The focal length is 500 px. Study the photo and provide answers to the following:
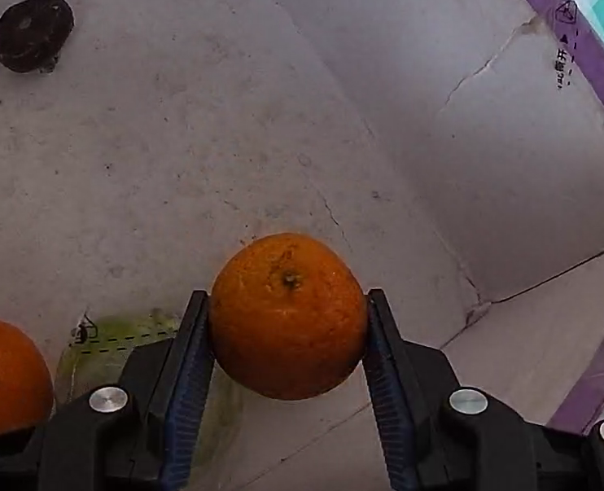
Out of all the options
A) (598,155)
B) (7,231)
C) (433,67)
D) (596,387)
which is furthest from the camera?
(433,67)

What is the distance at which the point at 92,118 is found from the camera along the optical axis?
201 millimetres

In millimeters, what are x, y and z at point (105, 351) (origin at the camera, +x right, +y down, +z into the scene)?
(-54, 31, 131)

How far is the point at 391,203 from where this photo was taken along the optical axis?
0.232m

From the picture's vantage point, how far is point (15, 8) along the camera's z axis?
0.601 ft

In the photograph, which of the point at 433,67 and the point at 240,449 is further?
the point at 433,67

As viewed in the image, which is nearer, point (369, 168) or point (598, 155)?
point (598, 155)

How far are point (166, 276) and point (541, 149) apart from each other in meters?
0.154

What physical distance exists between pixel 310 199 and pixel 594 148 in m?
0.121

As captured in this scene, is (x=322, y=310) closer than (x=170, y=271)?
Yes

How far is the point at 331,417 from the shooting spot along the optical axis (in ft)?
0.629

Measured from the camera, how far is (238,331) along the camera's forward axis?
0.350 feet

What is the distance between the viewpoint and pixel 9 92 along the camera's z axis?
0.191 meters

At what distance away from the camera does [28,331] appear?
0.545 feet

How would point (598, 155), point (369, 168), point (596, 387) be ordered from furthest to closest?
point (369, 168)
point (598, 155)
point (596, 387)

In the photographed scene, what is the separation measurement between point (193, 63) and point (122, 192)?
0.075 meters

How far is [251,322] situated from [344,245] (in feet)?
0.385

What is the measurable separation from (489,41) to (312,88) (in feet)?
0.310

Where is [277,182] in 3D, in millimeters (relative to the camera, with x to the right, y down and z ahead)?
(-11, -27, 218)

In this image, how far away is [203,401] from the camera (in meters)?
0.103

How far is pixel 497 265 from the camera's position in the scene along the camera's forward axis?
0.212 m

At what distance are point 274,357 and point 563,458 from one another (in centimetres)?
6.2

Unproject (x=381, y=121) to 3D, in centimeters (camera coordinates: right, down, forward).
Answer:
(3.9, -6.0, 23.7)
